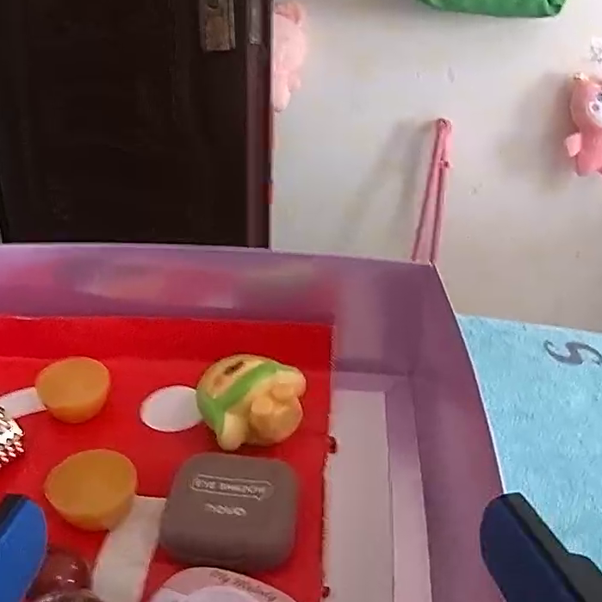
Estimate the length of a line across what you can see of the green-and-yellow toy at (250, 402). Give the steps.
Actual size ≈ 4.5 cm
Edges: (195, 402), (300, 402)
Size in the image = 300 − 195 = 105 px
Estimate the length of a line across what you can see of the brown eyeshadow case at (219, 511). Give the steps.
Actual size ≈ 4.8 cm
Edges: (164, 505), (296, 520)
Size in the image = √((296 − 164)² + (520 − 505)²) = 133 px
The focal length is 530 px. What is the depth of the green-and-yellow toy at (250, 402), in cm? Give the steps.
Depth = focal length × actual size ÷ size in the image = 530 × 4.5 ÷ 105 = 22.7 cm
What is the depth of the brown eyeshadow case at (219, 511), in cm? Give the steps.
Depth = focal length × actual size ÷ size in the image = 530 × 4.8 ÷ 133 = 19.1 cm
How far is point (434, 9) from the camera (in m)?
0.905
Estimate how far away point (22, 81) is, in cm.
101.3
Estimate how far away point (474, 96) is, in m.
0.990
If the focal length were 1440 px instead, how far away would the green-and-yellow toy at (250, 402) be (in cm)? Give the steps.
Depth = focal length × actual size ÷ size in the image = 1440 × 4.5 ÷ 105 = 61.7 cm
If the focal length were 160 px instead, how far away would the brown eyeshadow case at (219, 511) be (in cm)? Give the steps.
Depth = focal length × actual size ÷ size in the image = 160 × 4.8 ÷ 133 = 5.8 cm
